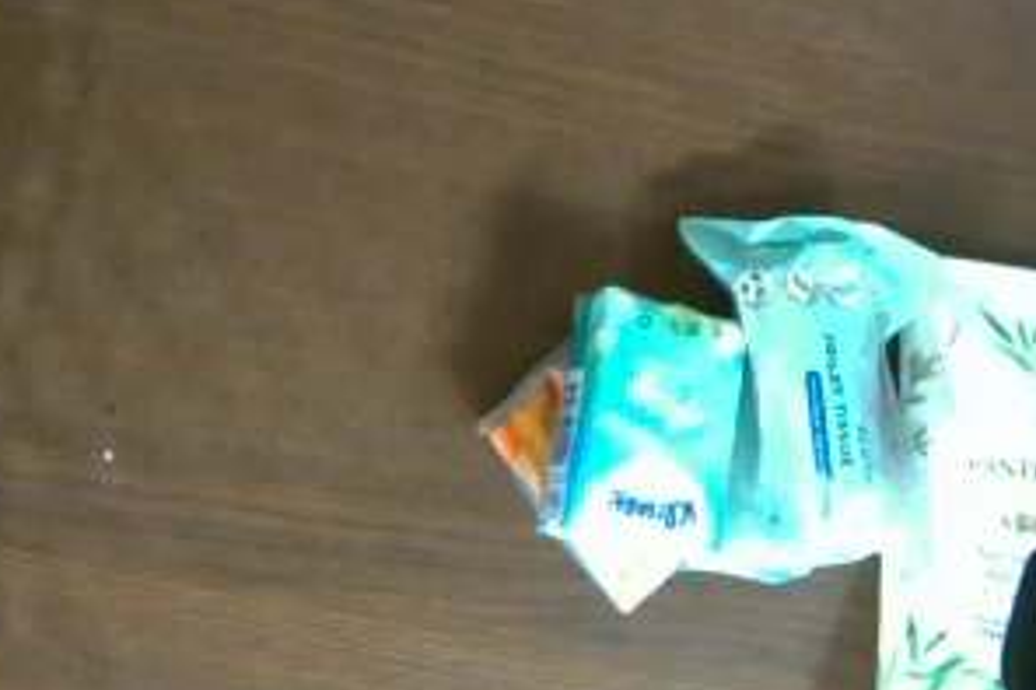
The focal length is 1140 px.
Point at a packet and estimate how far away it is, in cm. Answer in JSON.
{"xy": [820, 274], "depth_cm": 35.4}
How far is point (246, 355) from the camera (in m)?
0.388
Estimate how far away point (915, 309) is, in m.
0.364
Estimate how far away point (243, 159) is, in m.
0.393
